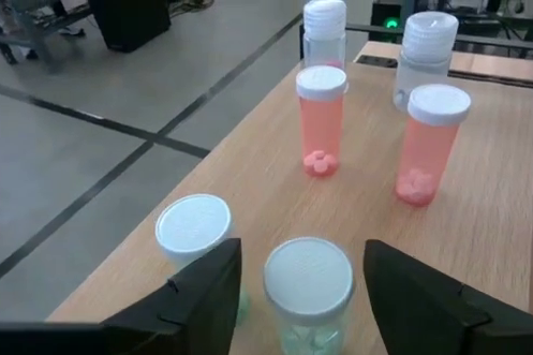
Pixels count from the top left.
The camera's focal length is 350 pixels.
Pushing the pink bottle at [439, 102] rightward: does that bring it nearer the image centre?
No

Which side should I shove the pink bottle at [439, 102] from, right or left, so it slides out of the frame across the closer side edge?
Left

